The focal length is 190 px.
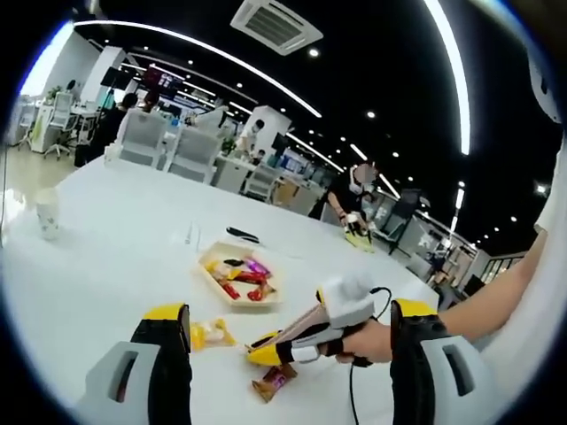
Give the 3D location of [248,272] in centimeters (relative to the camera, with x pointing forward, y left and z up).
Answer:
(42.2, 9.1, -13.0)

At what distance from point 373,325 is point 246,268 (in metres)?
0.330

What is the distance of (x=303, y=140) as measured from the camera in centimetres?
514.8

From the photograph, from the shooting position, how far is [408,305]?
91 mm

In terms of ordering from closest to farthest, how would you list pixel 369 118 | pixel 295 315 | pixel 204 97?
1. pixel 295 315
2. pixel 369 118
3. pixel 204 97

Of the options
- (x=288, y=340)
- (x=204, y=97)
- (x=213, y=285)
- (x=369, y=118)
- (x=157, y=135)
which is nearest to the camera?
(x=288, y=340)

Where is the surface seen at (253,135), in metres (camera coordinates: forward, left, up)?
(3.855, 0.739, 1.819)

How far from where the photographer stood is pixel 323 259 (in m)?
0.783

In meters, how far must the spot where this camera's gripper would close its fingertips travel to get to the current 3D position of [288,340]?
0.151

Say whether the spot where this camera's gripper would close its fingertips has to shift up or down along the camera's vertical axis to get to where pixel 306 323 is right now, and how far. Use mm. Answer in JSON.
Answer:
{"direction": "down", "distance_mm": 95}

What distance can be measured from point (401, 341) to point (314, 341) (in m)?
0.159

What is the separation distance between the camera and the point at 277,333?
0.829 feet

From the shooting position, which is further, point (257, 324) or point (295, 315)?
point (295, 315)

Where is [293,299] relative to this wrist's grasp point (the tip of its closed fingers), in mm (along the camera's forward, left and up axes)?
(311, -19, -155)

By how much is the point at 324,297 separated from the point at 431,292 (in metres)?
1.599

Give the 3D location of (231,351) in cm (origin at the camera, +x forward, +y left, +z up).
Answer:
(22.7, 8.6, -20.7)

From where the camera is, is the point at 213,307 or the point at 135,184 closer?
the point at 213,307

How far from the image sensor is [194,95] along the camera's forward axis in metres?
4.610

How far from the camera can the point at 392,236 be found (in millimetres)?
1929

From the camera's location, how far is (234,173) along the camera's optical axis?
8.863ft

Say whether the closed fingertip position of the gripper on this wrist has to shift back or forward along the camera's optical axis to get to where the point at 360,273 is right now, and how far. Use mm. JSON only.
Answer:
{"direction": "forward", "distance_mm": 96}

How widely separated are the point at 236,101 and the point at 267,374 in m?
6.232

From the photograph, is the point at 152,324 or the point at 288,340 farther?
the point at 288,340

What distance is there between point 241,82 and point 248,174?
3.467 metres

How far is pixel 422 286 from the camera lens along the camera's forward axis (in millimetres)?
1183

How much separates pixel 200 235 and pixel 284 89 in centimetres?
387.8

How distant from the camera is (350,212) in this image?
1571 mm
